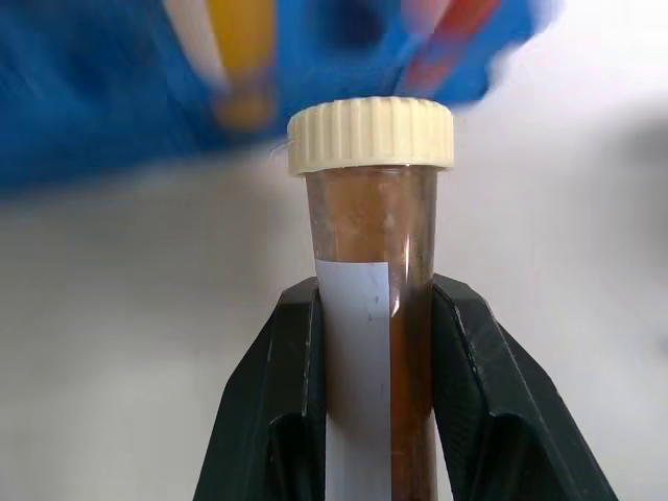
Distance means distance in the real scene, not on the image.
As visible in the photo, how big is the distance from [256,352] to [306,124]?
40 millimetres

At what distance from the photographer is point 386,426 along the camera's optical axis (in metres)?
0.077

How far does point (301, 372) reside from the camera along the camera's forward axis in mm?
63

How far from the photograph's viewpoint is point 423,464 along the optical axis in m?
0.080

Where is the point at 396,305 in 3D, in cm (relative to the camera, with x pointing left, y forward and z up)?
(-1.1, 7.5, -1.0)

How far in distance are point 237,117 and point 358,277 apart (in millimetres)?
102

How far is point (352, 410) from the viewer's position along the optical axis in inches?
3.05

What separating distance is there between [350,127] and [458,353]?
41mm

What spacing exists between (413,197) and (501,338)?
1.10 inches

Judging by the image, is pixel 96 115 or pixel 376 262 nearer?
pixel 376 262

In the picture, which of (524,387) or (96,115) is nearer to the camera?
(524,387)

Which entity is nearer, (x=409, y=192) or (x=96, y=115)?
(x=409, y=192)

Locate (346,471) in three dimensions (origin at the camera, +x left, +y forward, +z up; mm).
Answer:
(-2, 80, -43)

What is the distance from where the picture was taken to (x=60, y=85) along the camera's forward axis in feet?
0.404

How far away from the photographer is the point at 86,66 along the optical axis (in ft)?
0.406

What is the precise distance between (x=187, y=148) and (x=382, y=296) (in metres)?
0.119

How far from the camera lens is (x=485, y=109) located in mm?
175

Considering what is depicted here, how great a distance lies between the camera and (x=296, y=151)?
0.252ft

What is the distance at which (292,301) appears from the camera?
7.8cm

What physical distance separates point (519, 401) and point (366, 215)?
0.122ft

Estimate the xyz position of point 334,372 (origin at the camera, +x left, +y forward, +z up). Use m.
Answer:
(0.000, 0.079, -0.023)
